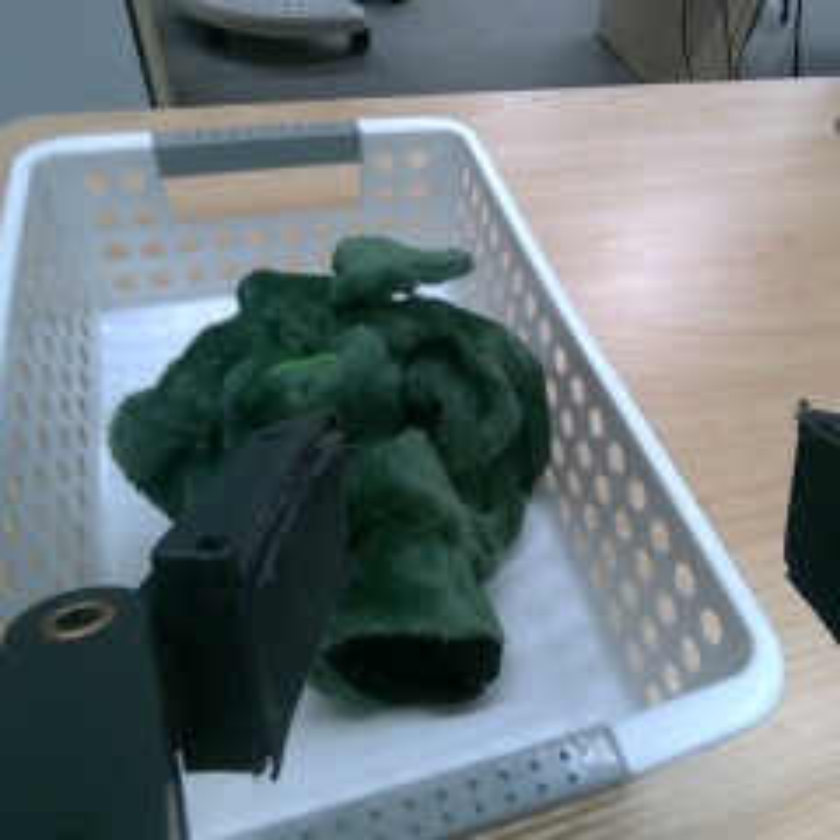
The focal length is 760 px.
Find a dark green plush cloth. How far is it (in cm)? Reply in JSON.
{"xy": [334, 341], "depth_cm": 21.5}
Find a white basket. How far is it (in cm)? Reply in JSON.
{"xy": [642, 673], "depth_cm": 22.8}
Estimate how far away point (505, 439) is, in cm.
24.8
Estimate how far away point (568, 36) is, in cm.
189.4
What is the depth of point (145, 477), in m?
0.213
